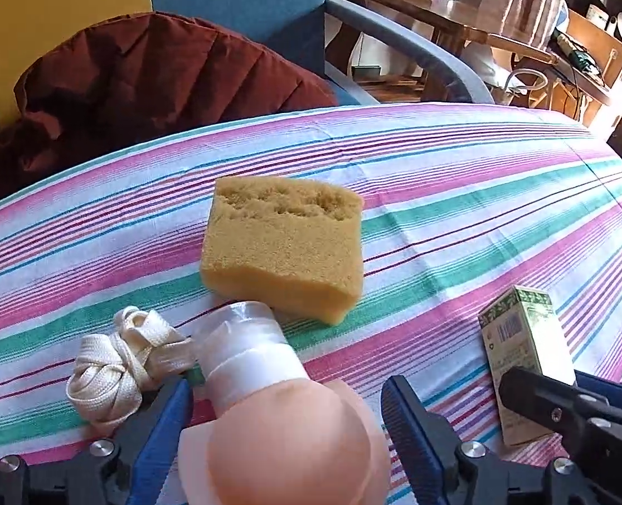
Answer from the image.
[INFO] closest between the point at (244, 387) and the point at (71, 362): point at (244, 387)
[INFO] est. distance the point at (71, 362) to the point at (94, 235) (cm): 7.7
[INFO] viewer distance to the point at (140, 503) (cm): 5.6
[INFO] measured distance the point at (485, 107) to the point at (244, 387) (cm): 38.8
